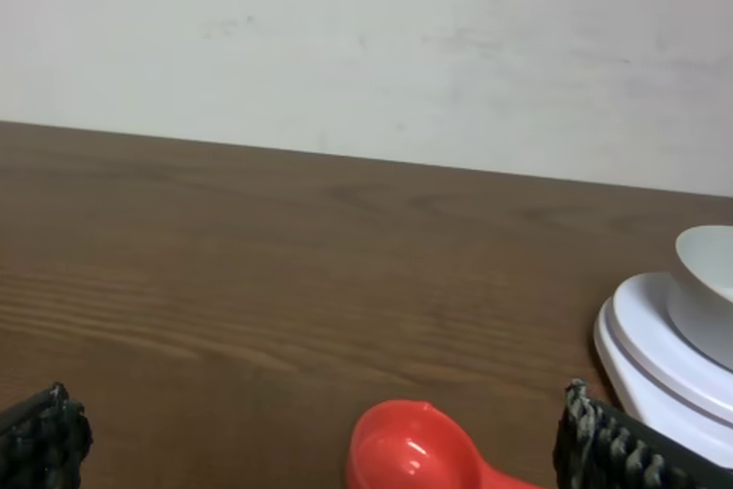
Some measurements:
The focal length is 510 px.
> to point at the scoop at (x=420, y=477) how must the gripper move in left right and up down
right: 4.8 centimetres / down: 14.1 centimetres
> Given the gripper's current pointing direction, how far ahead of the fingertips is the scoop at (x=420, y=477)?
10.3 centimetres
